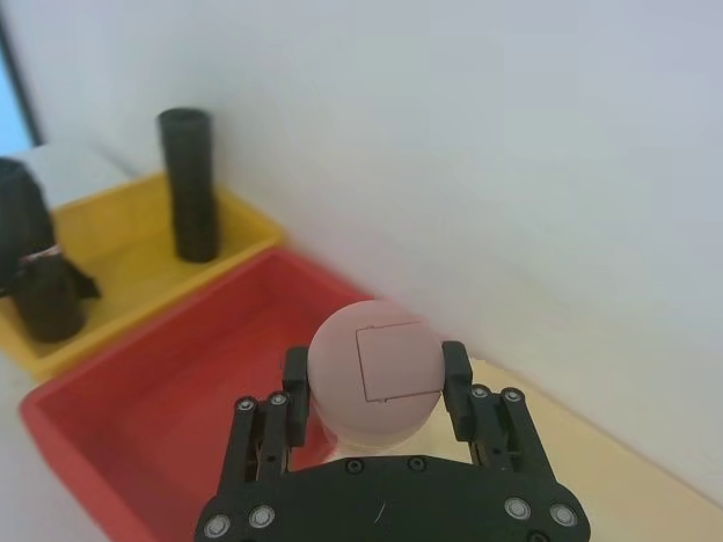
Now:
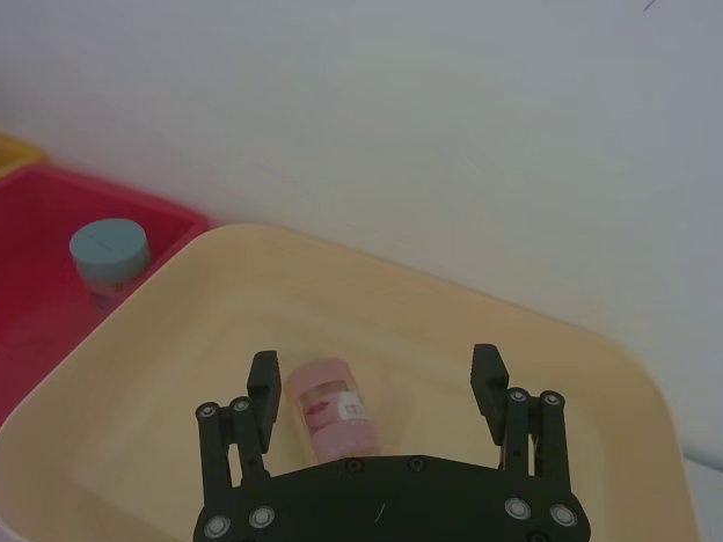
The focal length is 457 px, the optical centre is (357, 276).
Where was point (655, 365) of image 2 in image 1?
out of view
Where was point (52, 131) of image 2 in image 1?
[295, 219]
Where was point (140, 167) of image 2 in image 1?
[366, 270]
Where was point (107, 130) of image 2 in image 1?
[346, 233]
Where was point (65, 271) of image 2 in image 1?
[278, 350]
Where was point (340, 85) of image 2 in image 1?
[623, 270]
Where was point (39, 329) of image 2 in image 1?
hidden
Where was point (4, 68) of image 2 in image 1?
[273, 164]
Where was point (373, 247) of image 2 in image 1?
[600, 421]
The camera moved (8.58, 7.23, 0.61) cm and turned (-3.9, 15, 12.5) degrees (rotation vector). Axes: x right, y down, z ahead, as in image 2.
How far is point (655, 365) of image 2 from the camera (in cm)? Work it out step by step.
In image 1: out of view, so can't triangulate
Estimated depth ≈ 32.4 cm
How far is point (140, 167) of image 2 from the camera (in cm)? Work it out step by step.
In image 1: (366, 270)
Lens distortion: small
With the camera's turn undone = (366, 270) rotated by (3.9, -15, -12.5) degrees = (240, 250)
Disparity in x = 240 − 140 = 100 px
Pixels from centre = 240 − 357 = -117 px
Depth = (focal length × move right − pixels from centre × move ahead) / disparity = (457 × 8.58 − (-117) × 0.61) / 100 = (3921.06 − (-71.37)) / 100 = 3992.43 / 100 = 39.9 cm
